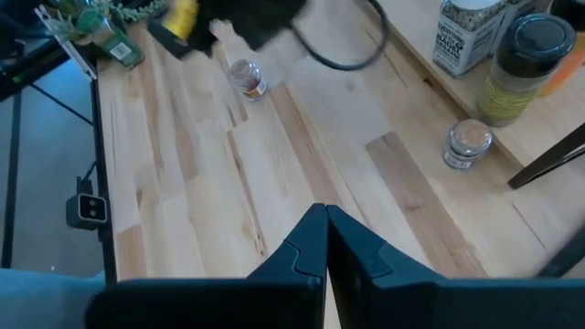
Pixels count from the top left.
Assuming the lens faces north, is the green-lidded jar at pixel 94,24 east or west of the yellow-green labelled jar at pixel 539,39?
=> West
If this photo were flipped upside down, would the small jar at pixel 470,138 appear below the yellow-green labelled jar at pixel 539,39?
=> No
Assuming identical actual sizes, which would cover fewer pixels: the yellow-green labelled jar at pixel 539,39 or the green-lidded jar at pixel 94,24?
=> The green-lidded jar
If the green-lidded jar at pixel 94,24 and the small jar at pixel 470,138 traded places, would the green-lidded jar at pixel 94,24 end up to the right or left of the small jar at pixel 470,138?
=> Right
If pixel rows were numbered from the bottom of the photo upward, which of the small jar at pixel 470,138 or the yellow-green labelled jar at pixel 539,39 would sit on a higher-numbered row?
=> The yellow-green labelled jar
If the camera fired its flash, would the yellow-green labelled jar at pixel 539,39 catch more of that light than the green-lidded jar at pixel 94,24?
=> Yes
